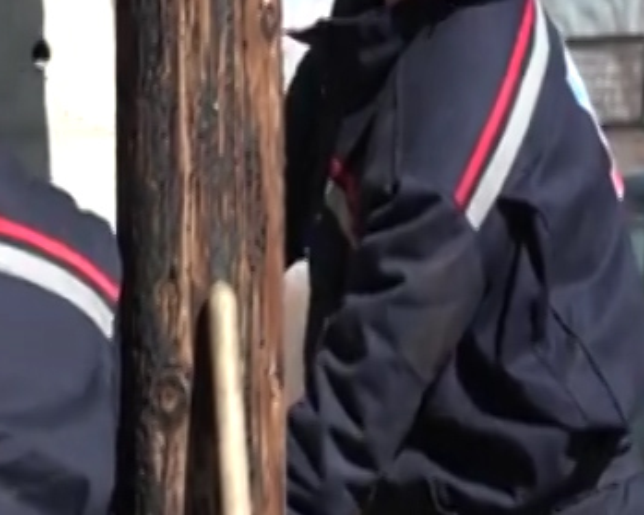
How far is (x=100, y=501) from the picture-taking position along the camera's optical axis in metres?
4.32

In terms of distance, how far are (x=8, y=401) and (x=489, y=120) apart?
911mm

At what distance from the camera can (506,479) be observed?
15.5 ft

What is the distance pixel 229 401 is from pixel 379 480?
0.37 m

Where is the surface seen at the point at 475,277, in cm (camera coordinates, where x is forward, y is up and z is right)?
(462, -3, 22)

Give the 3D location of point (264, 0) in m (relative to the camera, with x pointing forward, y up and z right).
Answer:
(4.64, 0.38, -0.08)

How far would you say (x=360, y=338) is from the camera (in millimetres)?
4586

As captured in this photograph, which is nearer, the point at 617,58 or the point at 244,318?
the point at 244,318

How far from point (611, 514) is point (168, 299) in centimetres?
78

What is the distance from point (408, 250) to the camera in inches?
181

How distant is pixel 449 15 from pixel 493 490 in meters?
0.72

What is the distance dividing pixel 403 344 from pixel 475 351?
0.19m

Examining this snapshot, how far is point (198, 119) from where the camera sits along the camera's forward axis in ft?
15.1

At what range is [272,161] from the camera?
4.67 metres

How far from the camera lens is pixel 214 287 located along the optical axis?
4603 millimetres

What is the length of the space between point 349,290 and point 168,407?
1.06 ft

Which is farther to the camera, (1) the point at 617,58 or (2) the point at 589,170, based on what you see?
(1) the point at 617,58

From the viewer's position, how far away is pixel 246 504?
4459 millimetres

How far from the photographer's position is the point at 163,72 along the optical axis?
15.1 feet

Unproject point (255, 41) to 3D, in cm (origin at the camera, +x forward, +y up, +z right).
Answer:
(463, 32, -10)

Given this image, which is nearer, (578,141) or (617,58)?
(578,141)
